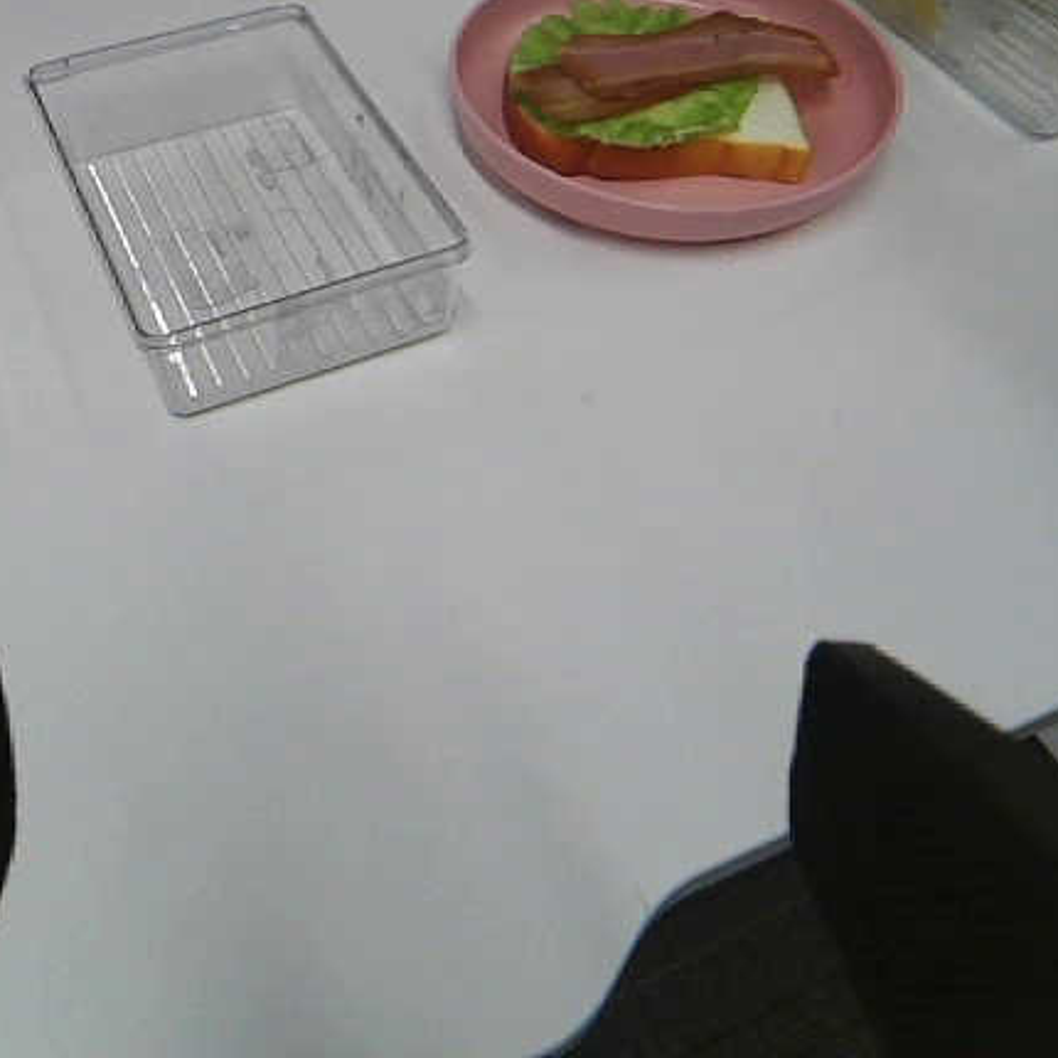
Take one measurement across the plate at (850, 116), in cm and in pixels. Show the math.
Actual span: about 20.3 cm
Opposite edges: (453, 95), (901, 95)
Span in pixels = 901 - 453 = 448 px
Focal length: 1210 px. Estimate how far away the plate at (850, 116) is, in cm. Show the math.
Depth = focal length * actual span / span in pixels = 1210 * 20.3 / 448 = 54.8 cm
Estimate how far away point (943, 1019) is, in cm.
9.4
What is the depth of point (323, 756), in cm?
38.0
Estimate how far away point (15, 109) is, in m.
0.603
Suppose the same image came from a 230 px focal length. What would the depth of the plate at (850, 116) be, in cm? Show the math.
Depth = focal length * actual span / span in pixels = 230 * 20.3 / 448 = 10.4 cm
